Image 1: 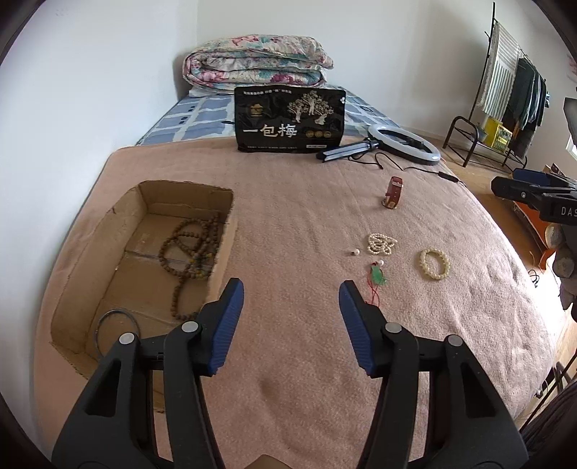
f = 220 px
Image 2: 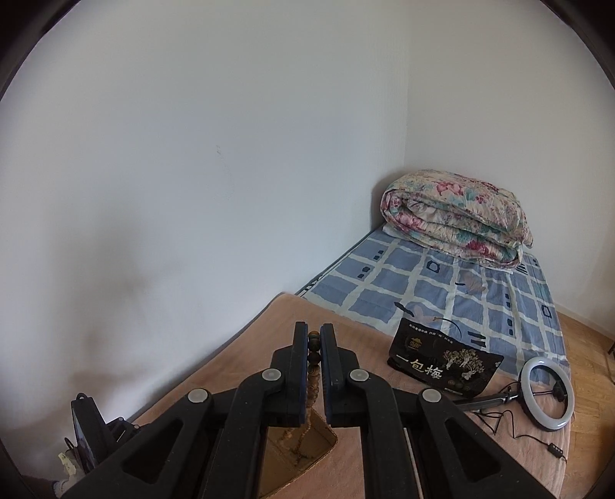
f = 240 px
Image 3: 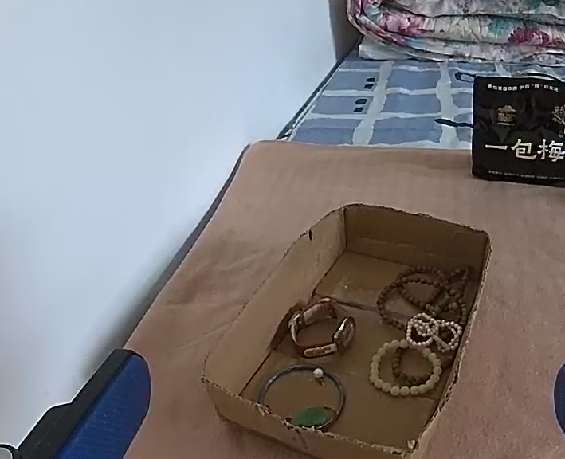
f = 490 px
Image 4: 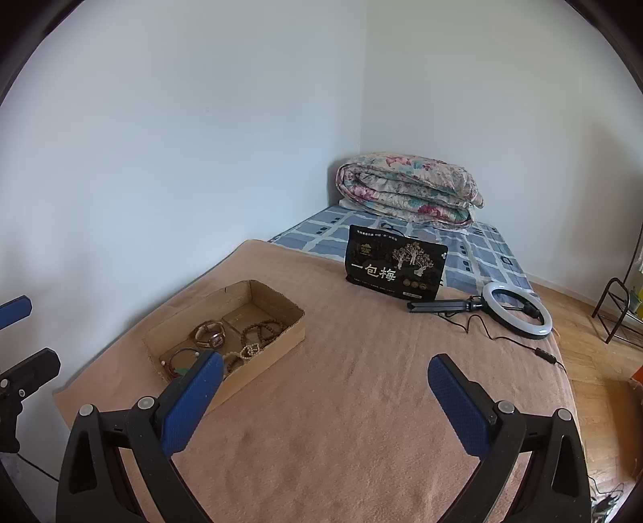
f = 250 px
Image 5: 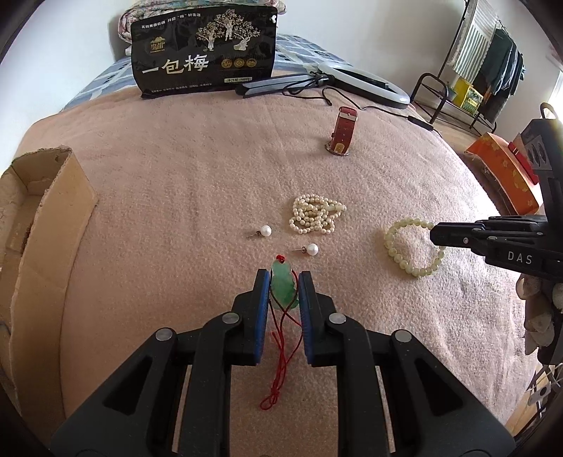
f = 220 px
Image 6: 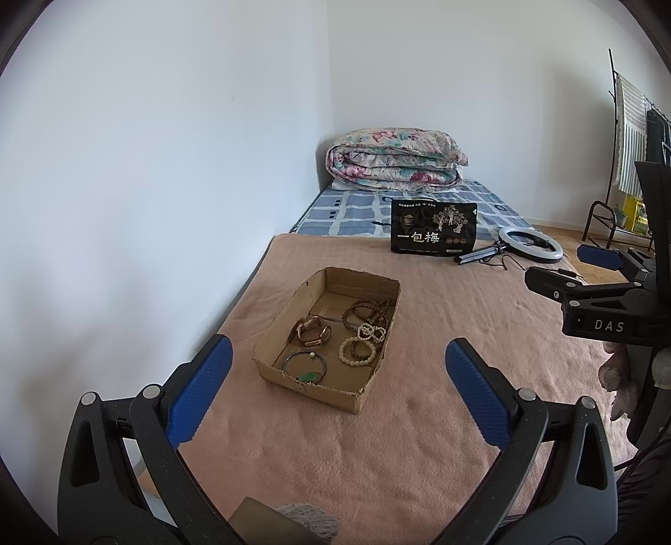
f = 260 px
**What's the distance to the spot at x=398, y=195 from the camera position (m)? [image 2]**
0.946 meters

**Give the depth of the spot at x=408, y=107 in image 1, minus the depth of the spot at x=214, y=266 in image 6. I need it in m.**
1.068 meters

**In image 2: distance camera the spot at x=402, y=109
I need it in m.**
1.039 meters

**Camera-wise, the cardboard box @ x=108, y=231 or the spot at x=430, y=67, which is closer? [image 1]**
The cardboard box @ x=108, y=231

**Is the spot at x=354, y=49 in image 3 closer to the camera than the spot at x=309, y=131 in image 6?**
No

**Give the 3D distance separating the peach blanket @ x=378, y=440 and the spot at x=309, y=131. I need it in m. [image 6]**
1.172 meters

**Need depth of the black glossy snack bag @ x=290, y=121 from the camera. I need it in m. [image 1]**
0.429 meters

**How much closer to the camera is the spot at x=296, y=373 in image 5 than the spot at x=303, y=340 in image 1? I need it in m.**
0.100 meters

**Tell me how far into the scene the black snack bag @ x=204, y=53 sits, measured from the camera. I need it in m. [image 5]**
0.244 meters

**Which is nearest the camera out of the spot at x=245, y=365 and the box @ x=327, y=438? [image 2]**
The box @ x=327, y=438

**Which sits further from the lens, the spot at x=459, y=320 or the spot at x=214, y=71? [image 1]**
The spot at x=214, y=71

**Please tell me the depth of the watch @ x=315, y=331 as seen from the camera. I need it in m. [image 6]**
0.451 meters

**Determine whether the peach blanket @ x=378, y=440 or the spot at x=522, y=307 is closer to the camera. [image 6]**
The peach blanket @ x=378, y=440

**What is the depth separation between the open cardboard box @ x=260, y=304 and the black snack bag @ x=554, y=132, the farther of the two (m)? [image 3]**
0.153 meters

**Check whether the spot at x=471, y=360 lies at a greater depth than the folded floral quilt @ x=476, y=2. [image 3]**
No

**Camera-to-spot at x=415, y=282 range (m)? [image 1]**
0.265 meters

